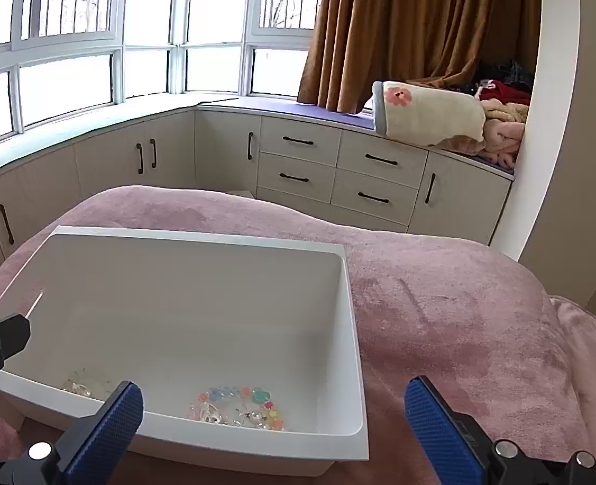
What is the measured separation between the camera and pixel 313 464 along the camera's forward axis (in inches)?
6.86

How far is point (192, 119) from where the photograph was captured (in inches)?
56.24

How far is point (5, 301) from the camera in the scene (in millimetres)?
187

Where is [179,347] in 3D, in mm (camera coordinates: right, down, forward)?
(-115, 100, 288)

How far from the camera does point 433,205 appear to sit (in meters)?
1.258

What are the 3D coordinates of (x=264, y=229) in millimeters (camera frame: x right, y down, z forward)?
(-45, -18, 446)

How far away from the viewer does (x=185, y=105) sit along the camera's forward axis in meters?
1.393

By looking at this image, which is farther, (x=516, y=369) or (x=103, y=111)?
(x=103, y=111)

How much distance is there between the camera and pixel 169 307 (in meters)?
0.307

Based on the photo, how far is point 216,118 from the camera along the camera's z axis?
1413mm

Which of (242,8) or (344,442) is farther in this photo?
(242,8)

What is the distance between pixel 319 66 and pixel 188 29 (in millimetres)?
1057

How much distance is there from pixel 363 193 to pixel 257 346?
1.136 meters

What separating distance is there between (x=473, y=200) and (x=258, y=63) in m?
1.493

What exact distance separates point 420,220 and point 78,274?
1.274m

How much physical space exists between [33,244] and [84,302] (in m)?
0.218

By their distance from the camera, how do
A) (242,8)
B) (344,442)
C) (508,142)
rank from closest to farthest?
(344,442), (508,142), (242,8)

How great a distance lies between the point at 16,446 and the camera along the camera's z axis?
0.157 m

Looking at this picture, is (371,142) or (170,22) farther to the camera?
(170,22)

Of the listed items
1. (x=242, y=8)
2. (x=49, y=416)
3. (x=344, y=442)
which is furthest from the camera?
(x=242, y=8)

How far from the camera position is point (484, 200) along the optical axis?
3.822 feet

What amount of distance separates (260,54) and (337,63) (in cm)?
60.4

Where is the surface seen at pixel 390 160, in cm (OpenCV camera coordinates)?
(37.1, -33.4, 124.5)
